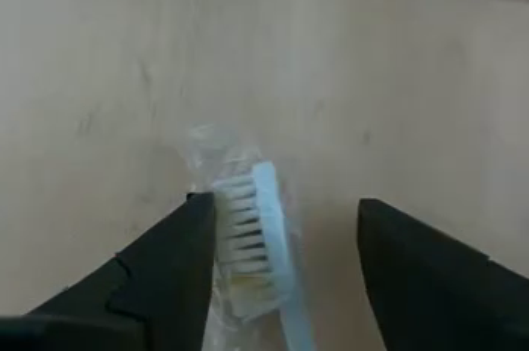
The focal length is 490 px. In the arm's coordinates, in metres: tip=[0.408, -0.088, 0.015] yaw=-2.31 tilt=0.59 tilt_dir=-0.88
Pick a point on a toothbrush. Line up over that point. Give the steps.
Toothbrush: at (256, 265)
Where the gripper would land: (287, 217)
Gap right in the picture ≈ -0.007 m
Gap up in the picture ≈ -0.010 m
Picture right, in the arm's axes = (cos(yaw), sin(yaw)) = (cos(-2.31), sin(-2.31)) = (-0.674, -0.739)
Picture up, in the arm's axes = (-sin(yaw), cos(yaw)) = (0.739, -0.674)
Move = gap right * picture right + gap up * picture up = -0.007 * (-0.674, -0.739) + (-0.010) * (0.739, -0.674) = (-0.003, 0.012) m
New position = tip + move = (0.408, -0.088) + (-0.003, 0.012) = (0.405, -0.076) m
Distance to move = sqrt((-0.003)^2 + 0.012^2) = 0.012 m
Lined up to begin with (within 0.02 m)? 0.012 < 0.02, so yes
